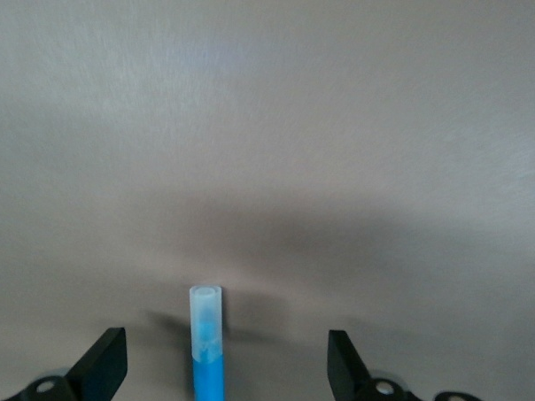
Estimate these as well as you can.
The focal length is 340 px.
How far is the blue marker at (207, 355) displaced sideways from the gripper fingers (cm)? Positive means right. -1.2
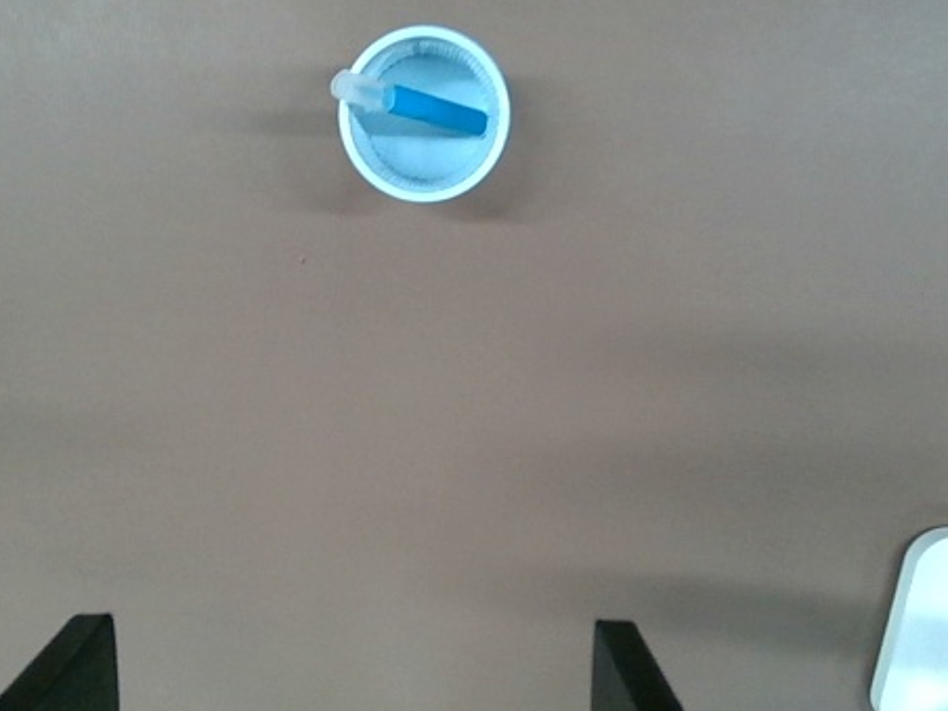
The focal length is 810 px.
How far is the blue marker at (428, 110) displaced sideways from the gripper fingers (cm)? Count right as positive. 2.1
